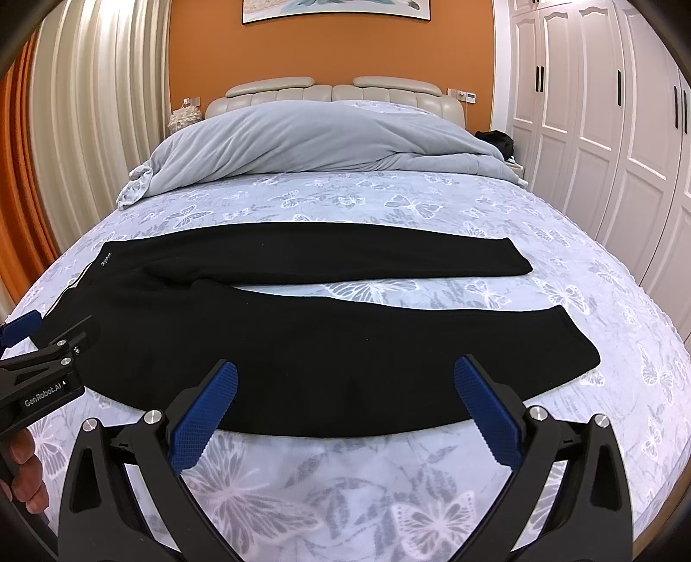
**Question:** Check the photo: how much farther is pixel (x=214, y=337) than pixel (x=524, y=454)? No need to be exact. Reply in plain English.
**Answer:** The front-to-back separation from pixel (x=524, y=454) back to pixel (x=214, y=337) is 22 cm.

**Question:** What distance separates pixel (x=418, y=117) from pixel (x=141, y=167)? No need to be exact. Reply in plain English.
**Answer:** The distance from pixel (x=418, y=117) to pixel (x=141, y=167) is 126 cm.

**Question:** Determine whether pixel (x=141, y=167) is positioned farther from the camera than pixel (x=418, y=117).
**Answer:** No

**Question:** Let me know the depth of pixel (x=535, y=388). No need to be exact. Reply in plain English.
**Answer:** Pixel (x=535, y=388) is at a depth of 22 cm.

**Question:** How big is the depth gap between pixel (x=472, y=223) and pixel (x=318, y=509)? No need to be exact. Reply in plain English.
**Answer:** Taking pixel (x=318, y=509) as the reference, pixel (x=472, y=223) is farther away by 40 cm.

**Question:** How much is the distance from pixel (x=214, y=337) to pixel (x=472, y=223)? No need to be exact. Reply in plain English.
**Answer:** Measured in 3D, the distance from pixel (x=214, y=337) to pixel (x=472, y=223) is 55 cm.

**Question:** What's the distance between pixel (x=535, y=388) and pixel (x=318, y=509)? No need to be exact. Reply in plain English.
**Answer:** From pixel (x=535, y=388) to pixel (x=318, y=509) it is 24 cm.

